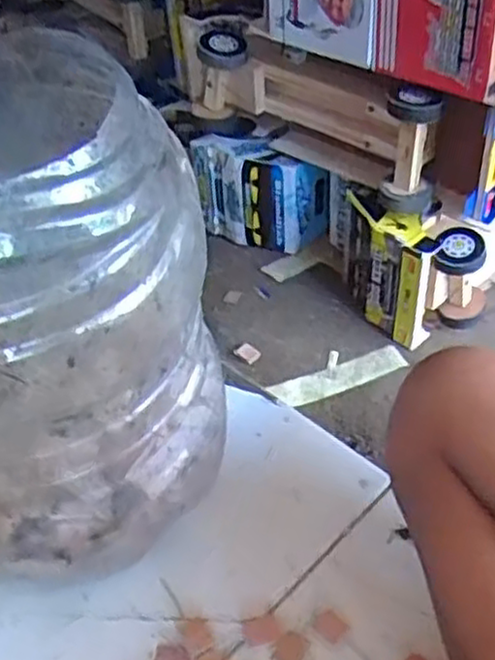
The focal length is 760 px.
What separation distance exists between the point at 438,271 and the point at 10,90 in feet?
1.661

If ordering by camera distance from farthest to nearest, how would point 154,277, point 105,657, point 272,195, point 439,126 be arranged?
point 272,195
point 439,126
point 105,657
point 154,277

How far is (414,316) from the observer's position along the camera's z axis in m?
0.873

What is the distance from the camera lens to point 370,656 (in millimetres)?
522

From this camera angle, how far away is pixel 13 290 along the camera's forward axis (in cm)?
36.9

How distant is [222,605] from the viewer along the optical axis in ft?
1.847

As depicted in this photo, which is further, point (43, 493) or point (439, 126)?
point (439, 126)

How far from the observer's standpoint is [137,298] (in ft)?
1.338

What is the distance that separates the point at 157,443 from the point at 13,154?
242mm

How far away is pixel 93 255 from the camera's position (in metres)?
0.383

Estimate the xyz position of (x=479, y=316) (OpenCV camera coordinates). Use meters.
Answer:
(0.291, -0.017, 0.920)

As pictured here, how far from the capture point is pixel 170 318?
0.438 metres

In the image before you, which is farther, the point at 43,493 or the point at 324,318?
the point at 324,318

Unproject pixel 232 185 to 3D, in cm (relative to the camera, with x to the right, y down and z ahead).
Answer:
(-1.7, -19.3, 101.4)

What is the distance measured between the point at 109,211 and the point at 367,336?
0.581 metres

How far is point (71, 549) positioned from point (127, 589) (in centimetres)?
9.3

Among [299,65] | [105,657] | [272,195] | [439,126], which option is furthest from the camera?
[272,195]

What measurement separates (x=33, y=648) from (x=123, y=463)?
0.165 metres

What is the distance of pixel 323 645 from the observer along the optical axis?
0.527m

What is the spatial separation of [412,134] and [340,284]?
10.10 inches

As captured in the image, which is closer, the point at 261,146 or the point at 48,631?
the point at 48,631

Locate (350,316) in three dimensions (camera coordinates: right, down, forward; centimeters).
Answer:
(13.2, -1.7, 95.2)

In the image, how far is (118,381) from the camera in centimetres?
43.5
